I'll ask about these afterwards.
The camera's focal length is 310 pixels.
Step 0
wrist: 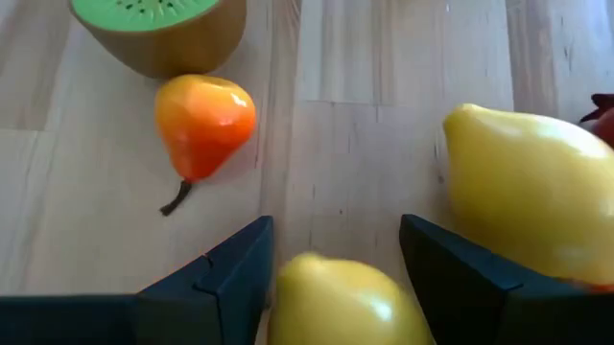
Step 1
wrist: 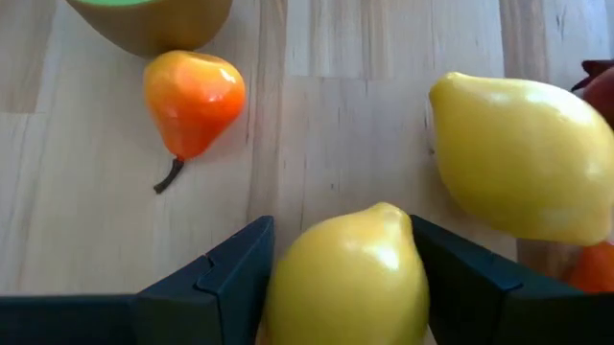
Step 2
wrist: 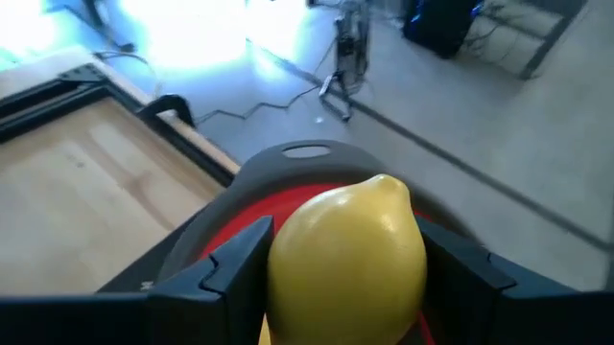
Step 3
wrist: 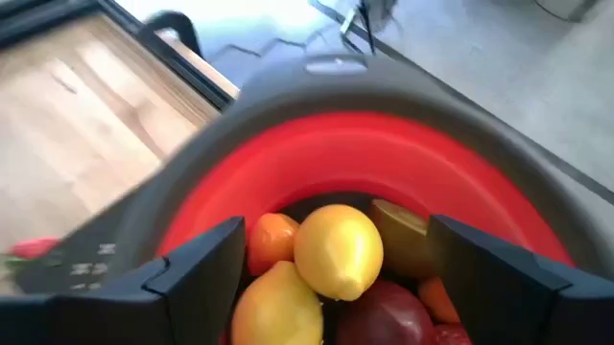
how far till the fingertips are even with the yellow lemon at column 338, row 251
16 mm

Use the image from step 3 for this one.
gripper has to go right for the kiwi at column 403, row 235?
yes

